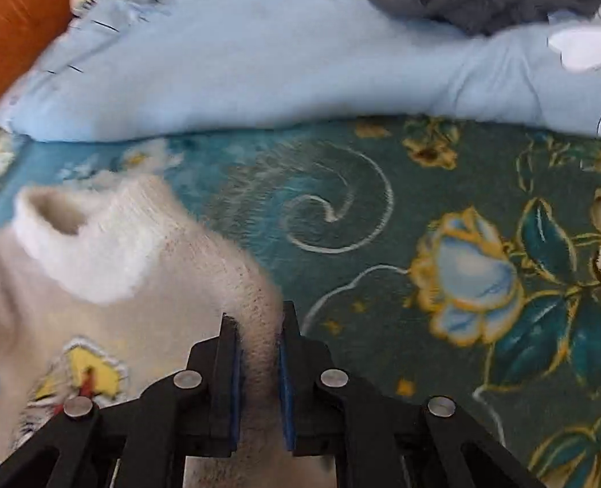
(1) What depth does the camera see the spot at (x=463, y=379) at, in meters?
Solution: 0.157
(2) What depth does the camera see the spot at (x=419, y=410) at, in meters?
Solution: 0.073
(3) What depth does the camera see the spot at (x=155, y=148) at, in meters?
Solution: 0.335
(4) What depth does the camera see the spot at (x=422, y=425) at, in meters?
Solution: 0.068
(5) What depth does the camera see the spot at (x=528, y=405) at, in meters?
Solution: 0.137
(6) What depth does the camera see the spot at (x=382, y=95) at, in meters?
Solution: 0.237
